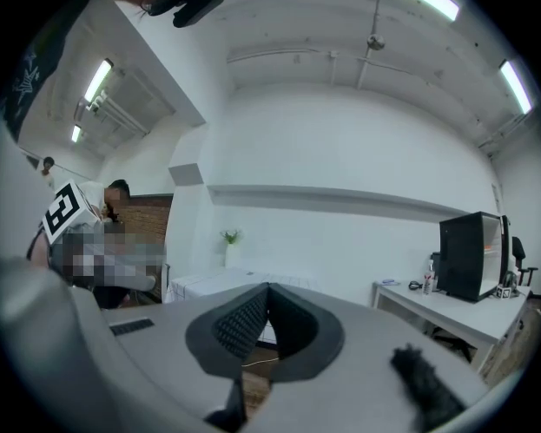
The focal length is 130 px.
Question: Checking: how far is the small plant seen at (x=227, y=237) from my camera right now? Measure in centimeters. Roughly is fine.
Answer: Roughly 109 cm.

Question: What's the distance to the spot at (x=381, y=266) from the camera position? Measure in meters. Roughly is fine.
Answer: The spot at (x=381, y=266) sits about 0.90 m away.

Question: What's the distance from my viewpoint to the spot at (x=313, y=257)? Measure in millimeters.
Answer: 1029 mm, roughly.

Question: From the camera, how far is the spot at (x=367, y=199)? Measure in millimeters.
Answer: Estimated at 1026 mm.

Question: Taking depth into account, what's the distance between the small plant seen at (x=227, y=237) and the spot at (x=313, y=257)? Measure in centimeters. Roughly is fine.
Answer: That's roughly 74 cm.

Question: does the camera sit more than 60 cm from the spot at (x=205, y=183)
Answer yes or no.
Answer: Yes

